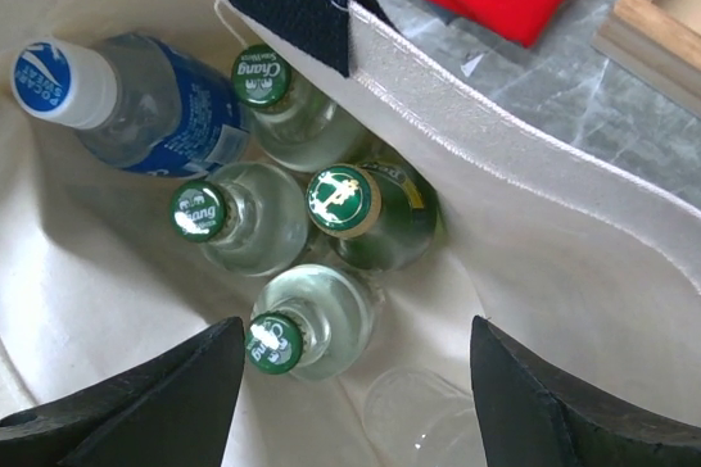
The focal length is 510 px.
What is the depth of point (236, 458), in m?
0.221
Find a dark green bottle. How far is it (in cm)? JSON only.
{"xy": [375, 207], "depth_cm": 19.6}
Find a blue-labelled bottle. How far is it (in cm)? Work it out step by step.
Pixel: (149, 109)
Edge pixels: (26, 47), (238, 156)
Span in pixels = √((238 − 26)² + (156 − 47)²) = 238 px
Physical span ≈ 10.4 cm
Distance from the camera = focal length × physical span / span in pixels = 510 × 10.4 / 238 = 22.3 cm
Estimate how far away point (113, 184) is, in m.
0.247
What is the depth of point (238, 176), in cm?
25.0
